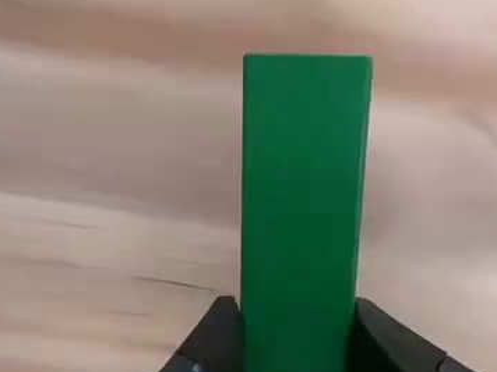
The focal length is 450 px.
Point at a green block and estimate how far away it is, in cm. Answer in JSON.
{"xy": [307, 89], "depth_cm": 8.5}
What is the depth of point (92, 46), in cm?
14.0
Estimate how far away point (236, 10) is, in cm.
13.6
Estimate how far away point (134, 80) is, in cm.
14.1
